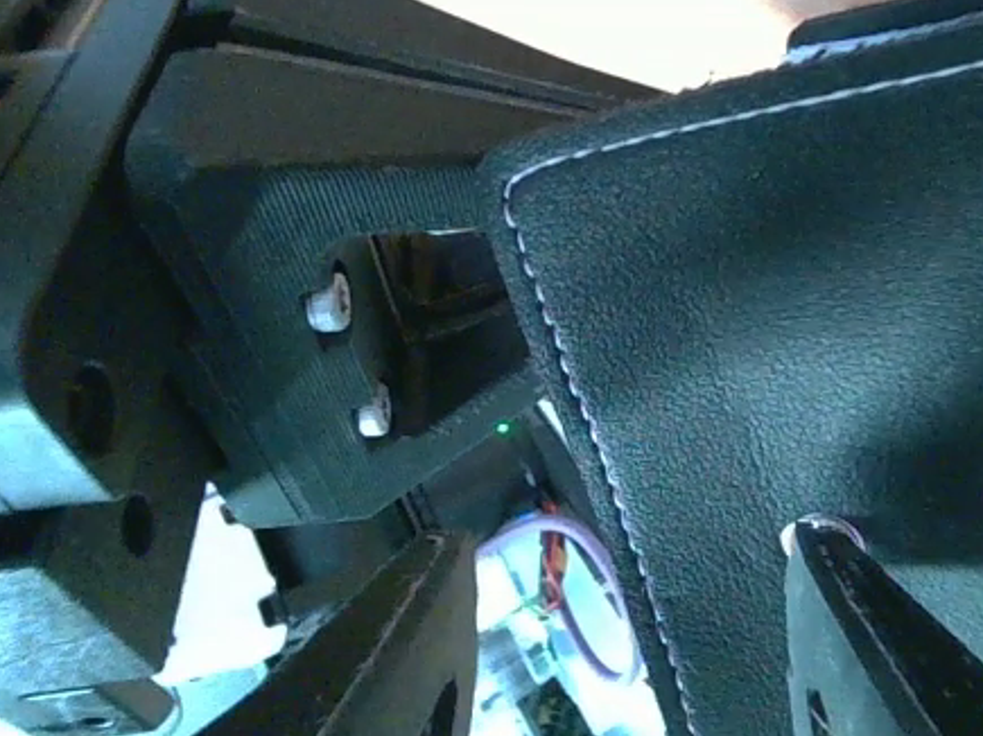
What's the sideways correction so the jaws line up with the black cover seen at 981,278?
Right by 3.2 centimetres.

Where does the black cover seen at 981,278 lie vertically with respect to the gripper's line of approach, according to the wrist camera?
Up by 3.5 centimetres.

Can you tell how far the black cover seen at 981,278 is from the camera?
8.2 centimetres.

